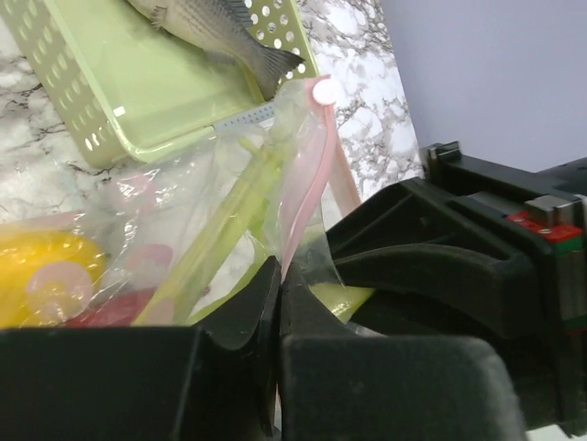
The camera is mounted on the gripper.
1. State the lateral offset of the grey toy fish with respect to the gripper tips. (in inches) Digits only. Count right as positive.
-2.5
